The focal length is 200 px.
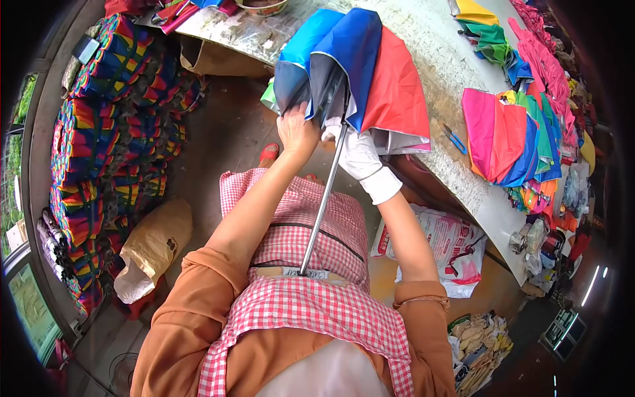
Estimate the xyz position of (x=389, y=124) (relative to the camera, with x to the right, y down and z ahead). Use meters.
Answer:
(0.137, -0.139, 0.315)

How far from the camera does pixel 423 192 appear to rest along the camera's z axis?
46.94 inches

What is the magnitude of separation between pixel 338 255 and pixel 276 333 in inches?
8.11

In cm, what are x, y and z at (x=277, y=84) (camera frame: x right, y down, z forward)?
(-5.9, -21.0, 30.8)

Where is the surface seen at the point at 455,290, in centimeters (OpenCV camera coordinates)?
(92.9, 55.4, 97.0)

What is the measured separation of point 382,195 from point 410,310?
0.202m

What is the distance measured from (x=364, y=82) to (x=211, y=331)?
1.320 ft

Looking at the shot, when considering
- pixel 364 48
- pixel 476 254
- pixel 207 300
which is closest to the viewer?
pixel 207 300

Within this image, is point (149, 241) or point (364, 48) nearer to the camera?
point (364, 48)

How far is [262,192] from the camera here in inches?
12.24

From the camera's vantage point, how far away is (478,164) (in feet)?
1.476

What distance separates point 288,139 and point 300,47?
0.574 ft

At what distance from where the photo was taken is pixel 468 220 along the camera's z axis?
95.1 centimetres

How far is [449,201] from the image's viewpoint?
1.092 meters

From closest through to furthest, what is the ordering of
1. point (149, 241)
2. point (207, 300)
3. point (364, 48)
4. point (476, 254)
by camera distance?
point (207, 300), point (364, 48), point (149, 241), point (476, 254)

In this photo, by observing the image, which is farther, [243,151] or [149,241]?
[243,151]

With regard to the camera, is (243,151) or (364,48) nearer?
(364,48)

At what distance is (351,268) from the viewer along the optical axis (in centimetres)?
34.8

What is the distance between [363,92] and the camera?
29.8cm

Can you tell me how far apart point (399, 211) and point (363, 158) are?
0.359 feet

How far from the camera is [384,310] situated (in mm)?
222

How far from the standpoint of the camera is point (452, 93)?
422 millimetres

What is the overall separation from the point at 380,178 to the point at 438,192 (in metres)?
1.085
